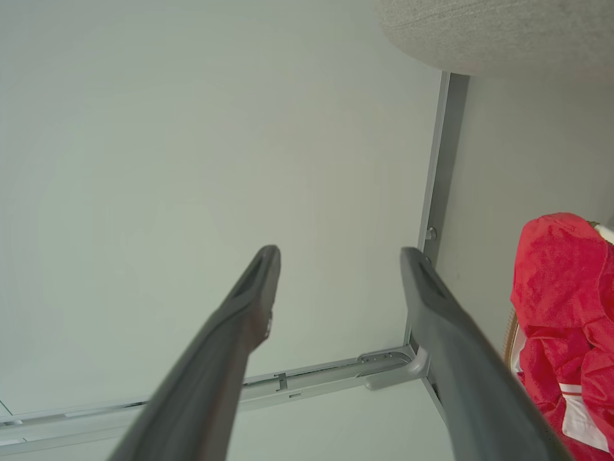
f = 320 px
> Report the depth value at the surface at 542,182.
19.7 inches.
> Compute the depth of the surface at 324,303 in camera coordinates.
34.3 inches.
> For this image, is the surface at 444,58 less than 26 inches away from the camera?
Yep.
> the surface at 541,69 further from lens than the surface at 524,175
Nope.
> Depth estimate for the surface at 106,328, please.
31.5 inches.
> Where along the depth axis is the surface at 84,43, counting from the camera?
21.1 inches.
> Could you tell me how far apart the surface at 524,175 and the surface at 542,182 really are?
1.7 inches.
